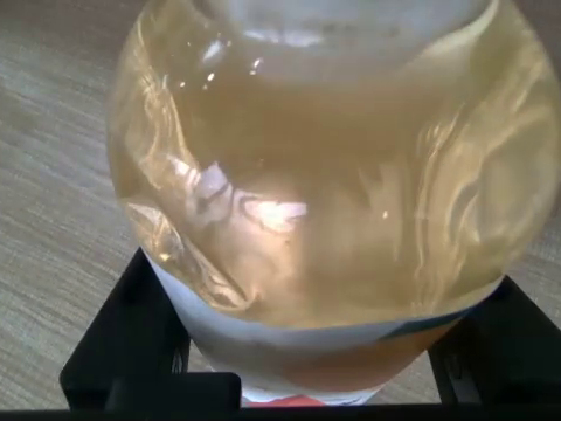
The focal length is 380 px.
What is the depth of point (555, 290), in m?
0.18
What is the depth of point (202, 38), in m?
0.23
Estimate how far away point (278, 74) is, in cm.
22.0
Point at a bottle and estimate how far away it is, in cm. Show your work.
Location: (338, 130)
Endpoints: (120, 202), (553, 202)
Size in pixels = 553 - 120 = 433 px
True size: about 22.4 cm
Distance = focal length * true size / size in pixels = 380 * 22.4 / 433 = 19.7 cm
